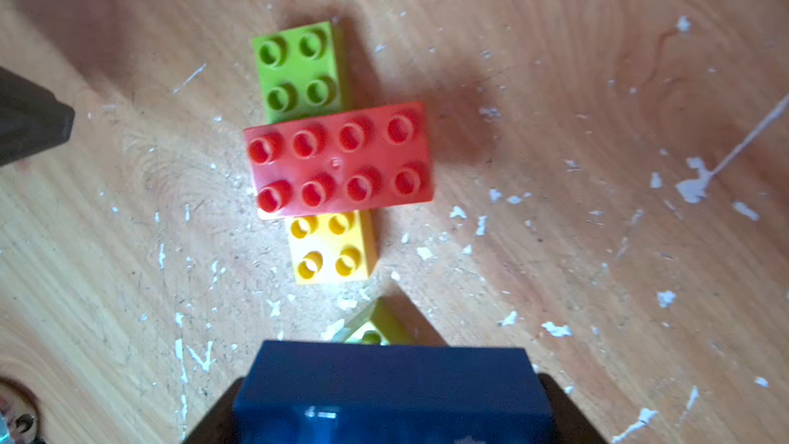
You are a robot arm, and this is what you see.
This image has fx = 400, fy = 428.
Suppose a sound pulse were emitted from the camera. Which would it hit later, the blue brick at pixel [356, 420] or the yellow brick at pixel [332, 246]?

The yellow brick.

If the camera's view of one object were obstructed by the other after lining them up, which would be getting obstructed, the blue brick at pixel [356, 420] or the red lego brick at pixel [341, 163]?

The red lego brick.

